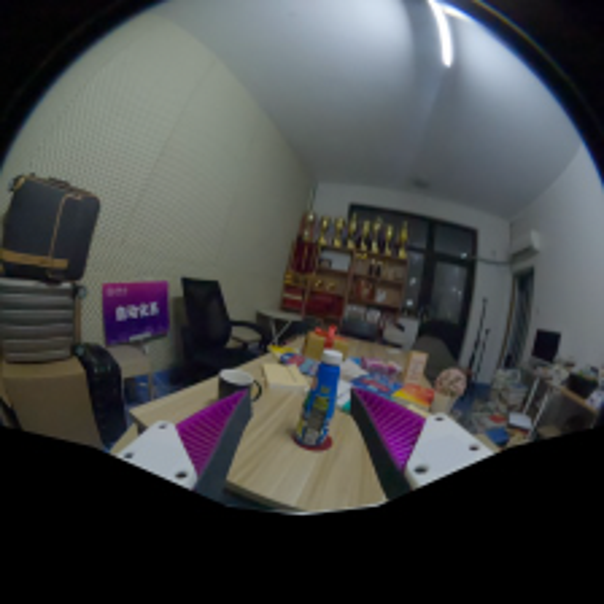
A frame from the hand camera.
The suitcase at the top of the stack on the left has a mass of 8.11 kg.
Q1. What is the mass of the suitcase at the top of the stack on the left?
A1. 8.11 kg

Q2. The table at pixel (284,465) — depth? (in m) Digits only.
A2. 0.37

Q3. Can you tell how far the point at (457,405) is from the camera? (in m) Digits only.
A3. 2.30

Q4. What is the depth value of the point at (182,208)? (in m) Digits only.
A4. 1.59

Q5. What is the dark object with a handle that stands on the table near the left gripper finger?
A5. A mug

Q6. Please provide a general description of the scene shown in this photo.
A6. The photo shows an indoor room seen through a wide-angle lens, with a cluttered wooden table in the foreground and two gripper fingers reaching in from the bottom. Office chairs, stacked luggage and a purple sign stand to the left, while shelves topped with golden trophies are at the back. A desk with a monitor is on the right beneath a wall-mounted air conditioner.

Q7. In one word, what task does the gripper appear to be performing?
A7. Grasping

